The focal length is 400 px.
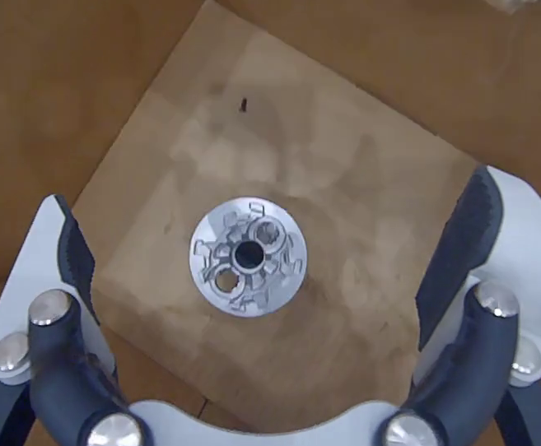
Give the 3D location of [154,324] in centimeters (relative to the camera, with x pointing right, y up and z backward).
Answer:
(-7.2, -6.2, -26.5)

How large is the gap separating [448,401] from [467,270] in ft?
0.09

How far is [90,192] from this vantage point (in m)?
0.26

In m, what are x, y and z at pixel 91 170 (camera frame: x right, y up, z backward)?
(-0.114, 0.032, -0.255)

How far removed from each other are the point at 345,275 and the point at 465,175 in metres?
0.10

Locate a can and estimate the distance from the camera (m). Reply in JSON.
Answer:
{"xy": [248, 257], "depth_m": 0.240}

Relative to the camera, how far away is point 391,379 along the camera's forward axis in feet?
0.84

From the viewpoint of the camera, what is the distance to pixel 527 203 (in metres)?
0.09

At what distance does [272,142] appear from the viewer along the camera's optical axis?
245mm

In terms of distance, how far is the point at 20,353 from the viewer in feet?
0.28

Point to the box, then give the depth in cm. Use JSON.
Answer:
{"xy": [12, 92], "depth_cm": 16.5}

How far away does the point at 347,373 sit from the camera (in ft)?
0.84

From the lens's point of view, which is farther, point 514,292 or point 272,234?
point 272,234

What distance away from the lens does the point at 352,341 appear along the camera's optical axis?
255 millimetres

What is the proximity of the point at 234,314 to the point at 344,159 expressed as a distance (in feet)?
0.38

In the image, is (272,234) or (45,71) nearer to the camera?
(45,71)

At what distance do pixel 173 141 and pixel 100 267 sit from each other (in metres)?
0.09

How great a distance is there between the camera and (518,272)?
8.1cm
